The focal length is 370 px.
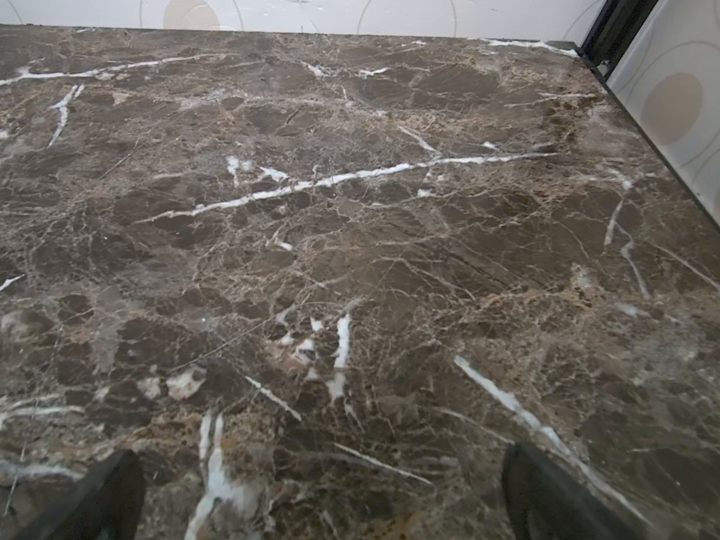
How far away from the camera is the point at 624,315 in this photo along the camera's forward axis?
207mm

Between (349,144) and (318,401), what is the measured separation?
166 millimetres

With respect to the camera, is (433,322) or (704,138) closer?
(433,322)

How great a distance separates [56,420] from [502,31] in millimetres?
476

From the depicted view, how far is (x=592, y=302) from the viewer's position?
20.9 centimetres

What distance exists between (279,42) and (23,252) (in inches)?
10.16

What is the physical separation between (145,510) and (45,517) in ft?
0.271

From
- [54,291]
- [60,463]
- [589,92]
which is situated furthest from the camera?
[589,92]

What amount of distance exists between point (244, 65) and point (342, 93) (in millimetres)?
89

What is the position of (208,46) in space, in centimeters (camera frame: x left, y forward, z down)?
(13.4, 31.1, -18.5)

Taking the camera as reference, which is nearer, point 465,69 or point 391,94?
point 391,94

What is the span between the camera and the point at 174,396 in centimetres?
15.6

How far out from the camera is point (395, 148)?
0.855ft

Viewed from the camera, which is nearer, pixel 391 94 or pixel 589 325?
pixel 589 325

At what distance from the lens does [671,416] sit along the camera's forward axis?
0.593 ft

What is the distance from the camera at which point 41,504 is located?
0.130m

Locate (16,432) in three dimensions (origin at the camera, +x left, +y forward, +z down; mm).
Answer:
(139, 141, 62)

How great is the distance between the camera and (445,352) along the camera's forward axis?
0.184 meters

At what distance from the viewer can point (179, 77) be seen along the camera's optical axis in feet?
0.925

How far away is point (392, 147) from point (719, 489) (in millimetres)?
221

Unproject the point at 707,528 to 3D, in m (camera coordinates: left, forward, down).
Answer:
(-0.129, 0.159, 0.090)

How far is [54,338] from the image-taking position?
16.2cm

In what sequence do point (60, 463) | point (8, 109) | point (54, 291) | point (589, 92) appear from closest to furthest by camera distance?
point (60, 463), point (54, 291), point (8, 109), point (589, 92)
